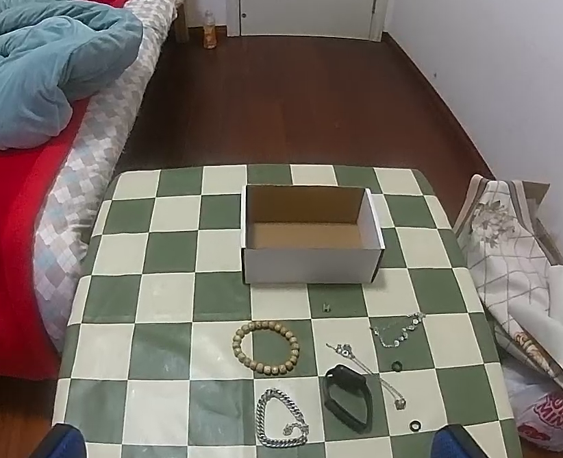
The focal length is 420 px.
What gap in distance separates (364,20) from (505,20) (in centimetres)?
132.1

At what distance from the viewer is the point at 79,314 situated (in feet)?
1.677

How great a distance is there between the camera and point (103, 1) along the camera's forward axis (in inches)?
57.72

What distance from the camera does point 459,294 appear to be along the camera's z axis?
571 mm

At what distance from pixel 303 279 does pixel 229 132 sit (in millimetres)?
1184

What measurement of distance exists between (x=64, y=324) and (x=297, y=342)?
384 millimetres

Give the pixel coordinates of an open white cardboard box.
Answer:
[311, 238]

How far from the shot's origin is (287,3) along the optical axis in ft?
7.473

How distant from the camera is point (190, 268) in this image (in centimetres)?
57.5

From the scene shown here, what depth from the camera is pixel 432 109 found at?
1897 millimetres

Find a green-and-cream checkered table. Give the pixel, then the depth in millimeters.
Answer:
(185,387), 451 millimeters

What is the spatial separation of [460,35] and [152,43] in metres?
1.230

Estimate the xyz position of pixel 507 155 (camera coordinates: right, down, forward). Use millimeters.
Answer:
(793, -289, 1323)

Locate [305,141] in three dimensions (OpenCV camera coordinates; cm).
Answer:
(9.3, -34.1, 160.9)

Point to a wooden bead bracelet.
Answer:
(265, 344)

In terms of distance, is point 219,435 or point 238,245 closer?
point 219,435

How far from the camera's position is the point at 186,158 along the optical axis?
1505 mm

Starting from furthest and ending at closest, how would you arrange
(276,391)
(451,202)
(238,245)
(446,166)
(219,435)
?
(446,166) → (451,202) → (238,245) → (276,391) → (219,435)

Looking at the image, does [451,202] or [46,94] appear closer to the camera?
[46,94]

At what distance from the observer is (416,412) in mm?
444

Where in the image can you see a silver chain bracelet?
(282, 418)

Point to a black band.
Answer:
[347, 398]
